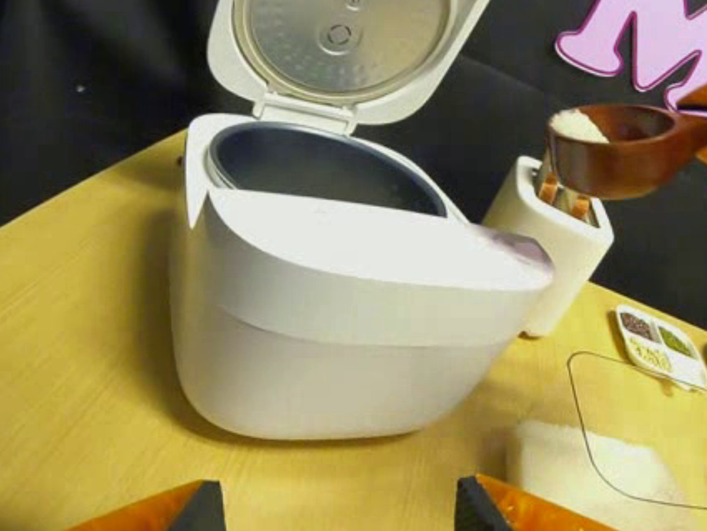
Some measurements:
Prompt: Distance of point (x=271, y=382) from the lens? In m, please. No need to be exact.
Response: Roughly 0.30m from the viewpoint.

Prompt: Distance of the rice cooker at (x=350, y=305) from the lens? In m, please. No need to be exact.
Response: Roughly 0.27m from the viewpoint.

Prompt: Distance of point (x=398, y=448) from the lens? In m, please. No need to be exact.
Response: Roughly 0.40m from the viewpoint.

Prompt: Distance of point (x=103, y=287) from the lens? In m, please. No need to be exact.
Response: Roughly 0.44m from the viewpoint.

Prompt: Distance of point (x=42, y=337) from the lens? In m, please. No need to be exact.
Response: Roughly 0.36m from the viewpoint.

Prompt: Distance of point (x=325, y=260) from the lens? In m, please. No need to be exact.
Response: Roughly 0.25m from the viewpoint.

